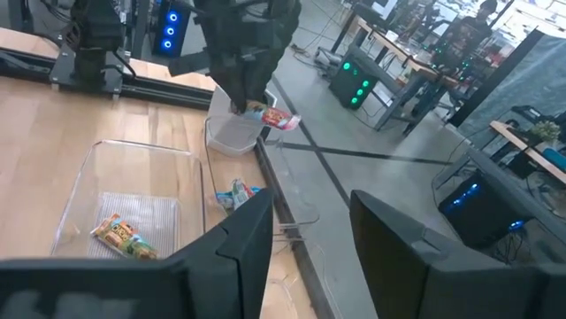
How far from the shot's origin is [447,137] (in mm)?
5063

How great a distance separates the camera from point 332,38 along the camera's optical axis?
5.351 metres

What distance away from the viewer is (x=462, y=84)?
161.83 inches

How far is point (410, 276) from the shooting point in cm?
6.4

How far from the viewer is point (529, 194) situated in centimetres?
253.0

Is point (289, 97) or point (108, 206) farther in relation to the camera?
point (289, 97)

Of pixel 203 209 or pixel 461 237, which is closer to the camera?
pixel 203 209

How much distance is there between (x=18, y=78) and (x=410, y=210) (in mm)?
2836

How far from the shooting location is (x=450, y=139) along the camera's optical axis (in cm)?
505.6

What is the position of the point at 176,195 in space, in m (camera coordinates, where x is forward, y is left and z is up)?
(0.537, 0.201, -0.071)

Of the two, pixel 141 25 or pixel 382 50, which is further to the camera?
pixel 382 50

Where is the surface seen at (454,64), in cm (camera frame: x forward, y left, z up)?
(377.5, -228.6, 124.8)

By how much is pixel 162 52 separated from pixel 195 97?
2.235 m

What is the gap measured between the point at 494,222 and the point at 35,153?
121.87 inches

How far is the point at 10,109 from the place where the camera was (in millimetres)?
520

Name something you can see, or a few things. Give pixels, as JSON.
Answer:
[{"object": "small clear plastic tub", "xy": [232, 134]}]

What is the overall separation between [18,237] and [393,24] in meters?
4.881

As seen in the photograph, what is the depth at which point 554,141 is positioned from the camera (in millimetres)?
2582
